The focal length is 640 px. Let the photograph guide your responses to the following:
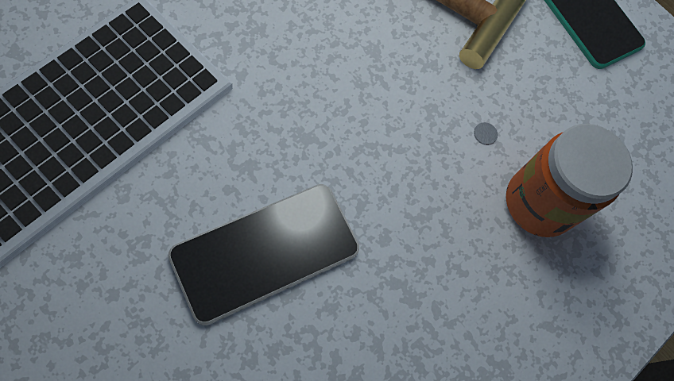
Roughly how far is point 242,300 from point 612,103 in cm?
41.7

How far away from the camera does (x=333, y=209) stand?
567 millimetres

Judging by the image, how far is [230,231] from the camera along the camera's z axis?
54.9cm

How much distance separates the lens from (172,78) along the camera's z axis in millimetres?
583

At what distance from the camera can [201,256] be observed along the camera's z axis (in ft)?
1.768

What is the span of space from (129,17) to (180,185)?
0.564 feet

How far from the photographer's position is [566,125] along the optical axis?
2.081 feet

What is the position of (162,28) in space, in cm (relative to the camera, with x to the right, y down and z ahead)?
(-16.4, -15.3, 60.3)

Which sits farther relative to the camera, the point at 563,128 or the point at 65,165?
the point at 563,128

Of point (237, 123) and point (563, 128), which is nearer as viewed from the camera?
point (237, 123)

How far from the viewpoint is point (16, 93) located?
1.841 feet

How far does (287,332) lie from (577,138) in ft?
0.929

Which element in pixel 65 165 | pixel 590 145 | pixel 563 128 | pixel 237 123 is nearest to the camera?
pixel 590 145

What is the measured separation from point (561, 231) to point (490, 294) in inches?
3.35

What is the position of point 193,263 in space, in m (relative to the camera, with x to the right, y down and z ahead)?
(-0.120, 0.062, 0.536)

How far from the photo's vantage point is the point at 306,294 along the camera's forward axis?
0.547 meters

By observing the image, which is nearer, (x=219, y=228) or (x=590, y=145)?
(x=590, y=145)

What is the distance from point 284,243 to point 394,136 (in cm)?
15.0

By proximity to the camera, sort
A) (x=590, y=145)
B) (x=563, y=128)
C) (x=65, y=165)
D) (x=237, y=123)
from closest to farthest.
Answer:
(x=590, y=145)
(x=65, y=165)
(x=237, y=123)
(x=563, y=128)

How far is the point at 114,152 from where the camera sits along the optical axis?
0.556 m

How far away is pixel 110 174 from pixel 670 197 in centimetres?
52.2

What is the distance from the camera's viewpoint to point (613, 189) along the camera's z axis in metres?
0.496

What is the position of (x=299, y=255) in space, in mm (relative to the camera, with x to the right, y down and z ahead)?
(-32, 56, 549)
